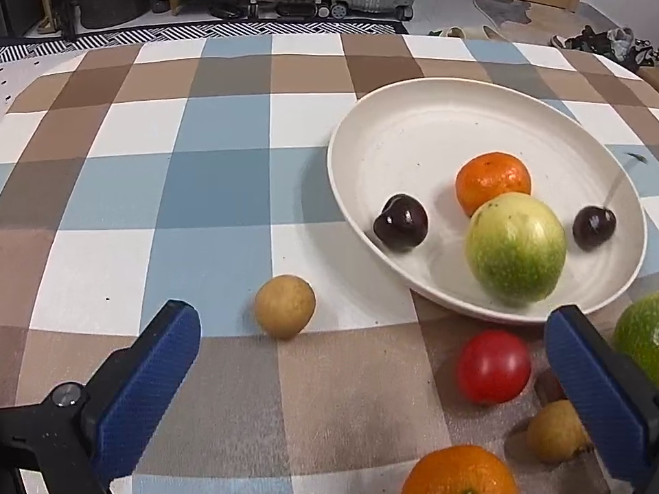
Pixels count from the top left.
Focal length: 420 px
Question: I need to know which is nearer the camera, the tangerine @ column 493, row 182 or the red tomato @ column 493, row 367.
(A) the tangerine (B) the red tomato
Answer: (B) the red tomato

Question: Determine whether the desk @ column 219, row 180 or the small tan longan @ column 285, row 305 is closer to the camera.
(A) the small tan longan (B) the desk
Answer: (A) the small tan longan

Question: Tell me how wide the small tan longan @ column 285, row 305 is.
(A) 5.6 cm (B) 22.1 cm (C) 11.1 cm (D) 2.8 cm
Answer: (D) 2.8 cm

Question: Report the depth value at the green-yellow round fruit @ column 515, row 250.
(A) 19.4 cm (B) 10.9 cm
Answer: (A) 19.4 cm

